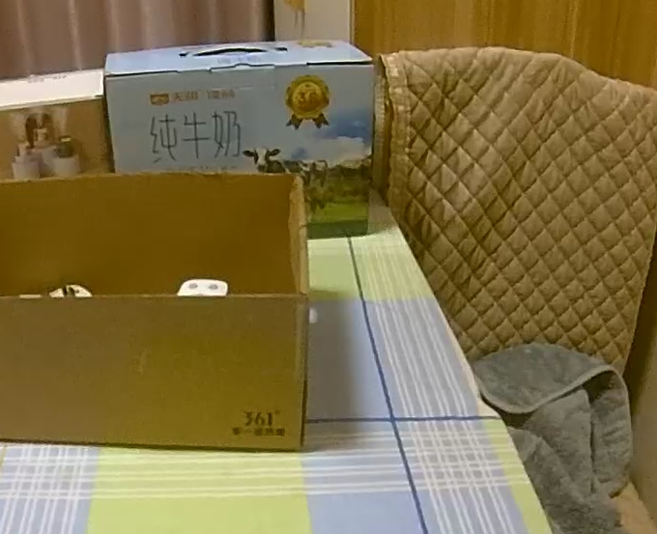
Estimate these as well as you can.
[request] In this picture, how far from the camera is point 27,458? Tell me briefly.
[reply] Roughly 477 millimeters from the viewpoint.
[request] please estimate depth for point 96,49
Answer in a sentence.
[reply] The depth is 1558 millimeters.
[request] is point 244,139 further away than 300 millimeters from cam
[reply] yep
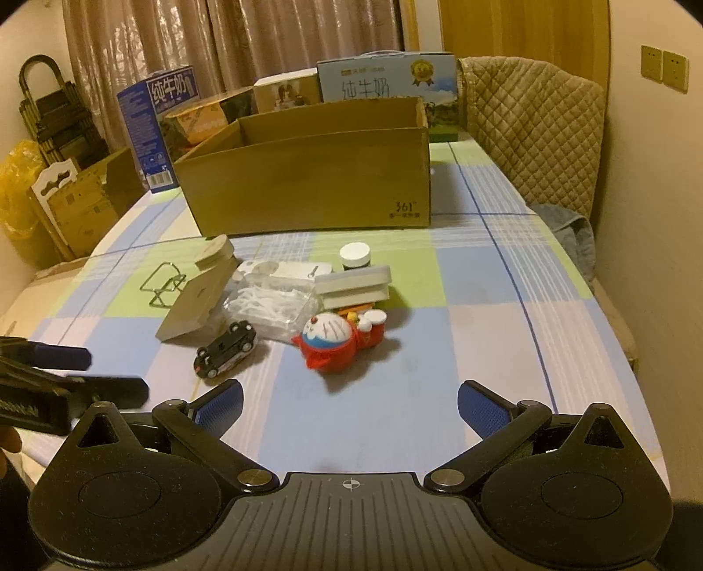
[request] In this picture, how far from the camera is point 510,90? Tell me briefly.
[reply] Roughly 580 millimeters from the viewpoint.
[request] please estimate depth for point 296,556
Answer in a sentence.
[reply] The depth is 38 millimeters.
[request] is point 220,75 further away than 600 millimeters from cam
[reply] yep
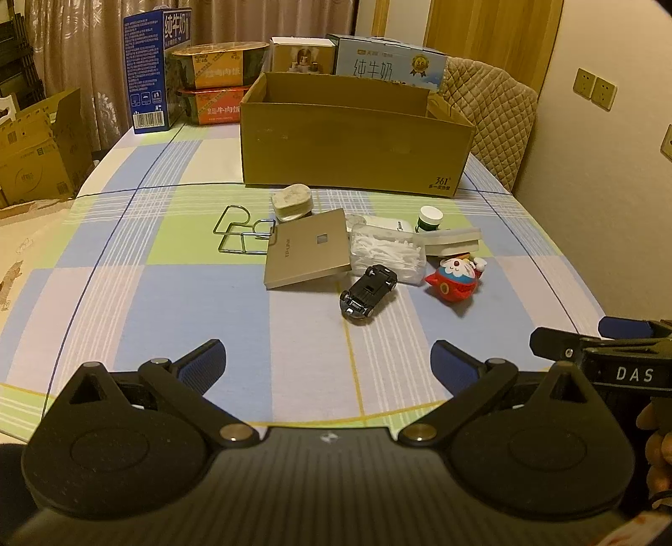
[request] In this picture, how far from the camera is point 256,367? Tell me briefly.
[reply] Roughly 253 millimeters from the viewpoint.
[request] please estimate depth for point 84,260
Answer in a sentence.
[reply] The depth is 309 millimeters.
[request] is point 581,150 further away than 2000 millimeters from cam
[reply] nope
